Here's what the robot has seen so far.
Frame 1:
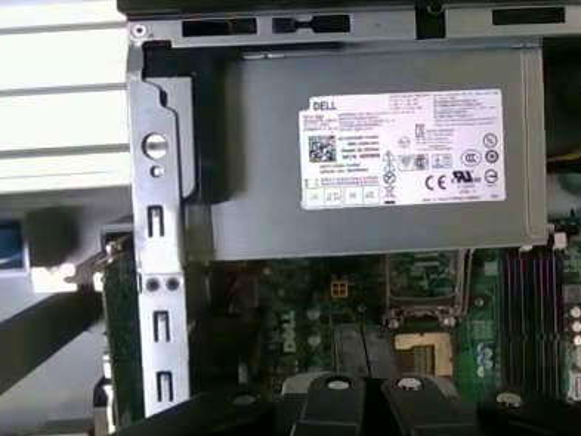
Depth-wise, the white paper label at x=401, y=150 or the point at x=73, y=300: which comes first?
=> The nearer to the camera, of the white paper label at x=401, y=150 and the point at x=73, y=300, is the white paper label at x=401, y=150.
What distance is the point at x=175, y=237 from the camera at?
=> The point at x=175, y=237 is at a depth of 21.2 cm.
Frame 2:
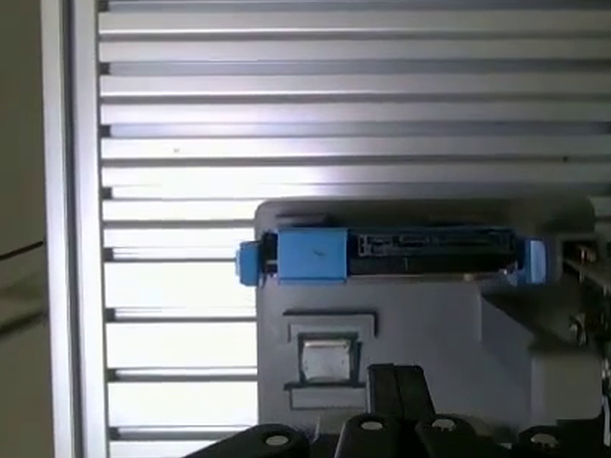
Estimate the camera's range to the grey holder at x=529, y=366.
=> The camera's distance to the grey holder at x=529, y=366 comes out to 23.9 cm.
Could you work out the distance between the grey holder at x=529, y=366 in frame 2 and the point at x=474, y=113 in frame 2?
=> The straight-line distance between the grey holder at x=529, y=366 in frame 2 and the point at x=474, y=113 in frame 2 is 18.5 cm.
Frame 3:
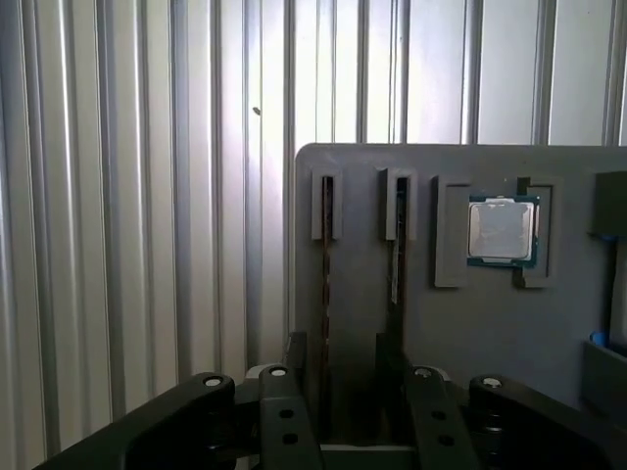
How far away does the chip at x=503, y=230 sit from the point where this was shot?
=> The chip at x=503, y=230 is at a depth of 19.9 cm.
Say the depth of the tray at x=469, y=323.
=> In camera coordinates, the tray at x=469, y=323 has a depth of 21.2 cm.
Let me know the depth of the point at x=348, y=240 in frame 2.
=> The point at x=348, y=240 in frame 2 is at a depth of 22.5 cm.
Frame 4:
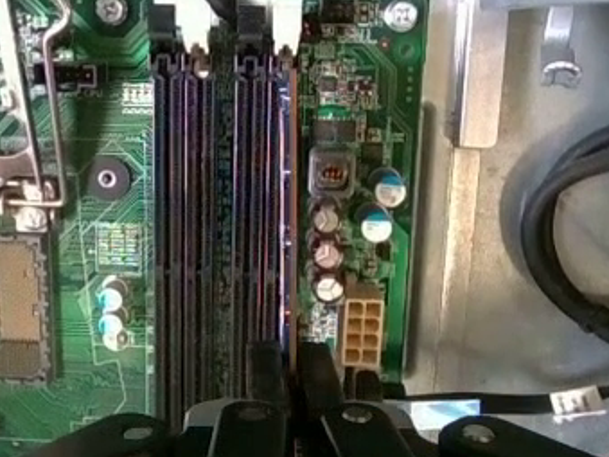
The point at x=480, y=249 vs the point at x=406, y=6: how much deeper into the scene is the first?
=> Along the depth axis, the point at x=480, y=249 lies beyond the point at x=406, y=6 by 3.4 cm.
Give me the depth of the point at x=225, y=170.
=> The photo places the point at x=225, y=170 at a depth of 18.0 cm.
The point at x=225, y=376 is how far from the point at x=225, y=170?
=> Measured point to point, the point at x=225, y=170 and the point at x=225, y=376 are 5.6 cm apart.
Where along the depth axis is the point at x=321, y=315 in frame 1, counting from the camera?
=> The point at x=321, y=315 in frame 1 sits 37.2 cm from the camera.
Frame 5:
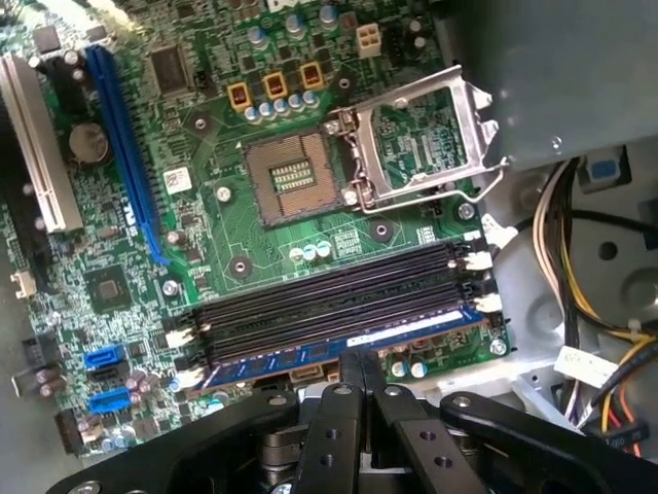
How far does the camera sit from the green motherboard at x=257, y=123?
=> Looking through the camera, the green motherboard at x=257, y=123 is about 20.4 cm away.
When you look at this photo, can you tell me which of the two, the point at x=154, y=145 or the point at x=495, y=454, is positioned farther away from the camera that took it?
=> As for the point at x=154, y=145 and the point at x=495, y=454, the farther away is the point at x=154, y=145.
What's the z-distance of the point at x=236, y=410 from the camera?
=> The point at x=236, y=410 lies at roughly 10.5 cm from the camera.
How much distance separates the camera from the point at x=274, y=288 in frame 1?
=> The camera is separated from the point at x=274, y=288 in frame 1 by 37.2 cm.
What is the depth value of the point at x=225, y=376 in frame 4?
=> In camera coordinates, the point at x=225, y=376 in frame 4 has a depth of 19.4 cm.
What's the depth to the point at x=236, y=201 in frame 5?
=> Judging by eye, the point at x=236, y=201 in frame 5 is 20.9 cm from the camera.
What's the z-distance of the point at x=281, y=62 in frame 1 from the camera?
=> The estimated depth of the point at x=281, y=62 in frame 1 from the camera is 21.8 cm.
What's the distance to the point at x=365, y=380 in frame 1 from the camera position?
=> The point at x=365, y=380 in frame 1 appears at a camera distance of 13.0 cm.
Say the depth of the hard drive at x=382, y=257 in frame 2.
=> The distance from the camera to the hard drive at x=382, y=257 in frame 2 is 22.4 cm.
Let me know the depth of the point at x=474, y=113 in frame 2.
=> The point at x=474, y=113 in frame 2 has a depth from the camera of 36.9 cm.
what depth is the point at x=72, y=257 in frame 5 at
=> The camera's distance to the point at x=72, y=257 in frame 5 comes out to 21.4 cm.
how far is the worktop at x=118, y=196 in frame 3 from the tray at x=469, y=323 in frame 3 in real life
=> distance from the tray at x=469, y=323 in frame 3 to the worktop at x=118, y=196 in frame 3 is roughly 20.7 cm
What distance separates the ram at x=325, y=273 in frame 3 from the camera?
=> The camera's distance to the ram at x=325, y=273 in frame 3 comes out to 20.6 cm.
